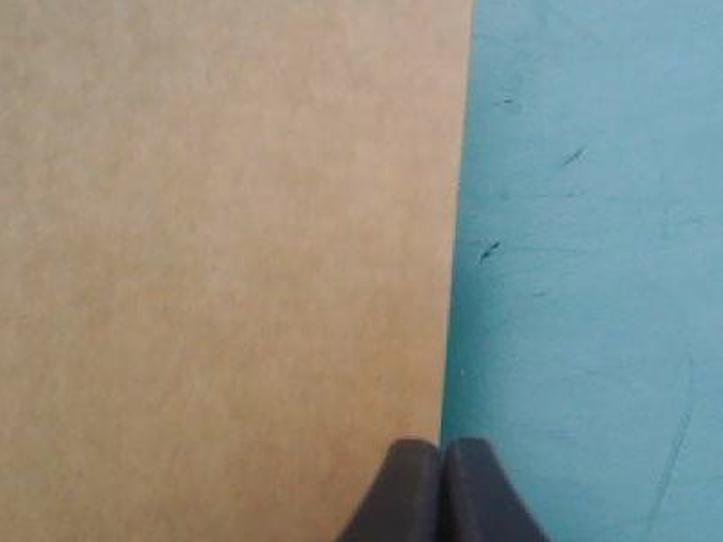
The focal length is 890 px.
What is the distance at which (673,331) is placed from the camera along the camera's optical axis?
0.633 ft

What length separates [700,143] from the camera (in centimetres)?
20.4

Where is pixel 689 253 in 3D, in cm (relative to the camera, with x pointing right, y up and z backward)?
(7.4, 0.4, -19.7)

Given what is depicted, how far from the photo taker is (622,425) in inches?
7.45

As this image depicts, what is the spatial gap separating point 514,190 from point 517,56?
3.5 centimetres

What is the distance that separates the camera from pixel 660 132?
0.207m

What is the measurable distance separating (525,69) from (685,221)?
0.054 m

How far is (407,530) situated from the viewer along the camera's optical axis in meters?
0.092

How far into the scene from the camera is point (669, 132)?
8.12 inches

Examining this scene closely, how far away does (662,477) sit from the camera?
185 millimetres

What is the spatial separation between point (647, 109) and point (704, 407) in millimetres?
71

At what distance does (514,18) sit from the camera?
22.1 centimetres

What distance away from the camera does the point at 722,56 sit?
0.209 m

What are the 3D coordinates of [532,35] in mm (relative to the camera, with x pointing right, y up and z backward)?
(42, 59, -219)

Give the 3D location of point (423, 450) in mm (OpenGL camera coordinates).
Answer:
(8, -23, -113)
